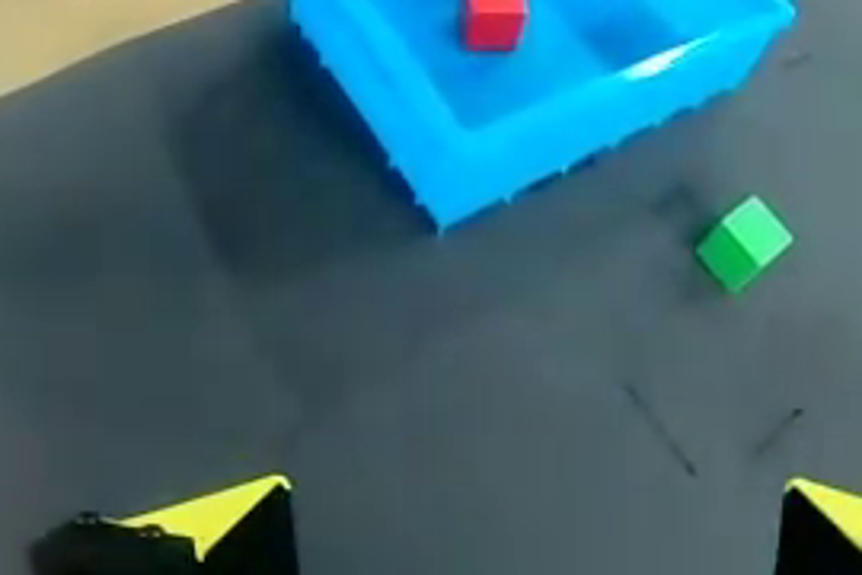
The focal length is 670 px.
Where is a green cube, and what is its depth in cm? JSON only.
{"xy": [748, 237], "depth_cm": 30.4}
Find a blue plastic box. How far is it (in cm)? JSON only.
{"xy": [649, 20], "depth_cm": 40.5}
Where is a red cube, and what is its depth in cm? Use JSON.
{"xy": [493, 4], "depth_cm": 33.2}
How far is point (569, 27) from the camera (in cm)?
38.1
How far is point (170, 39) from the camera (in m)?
0.317
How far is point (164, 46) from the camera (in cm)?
31.4
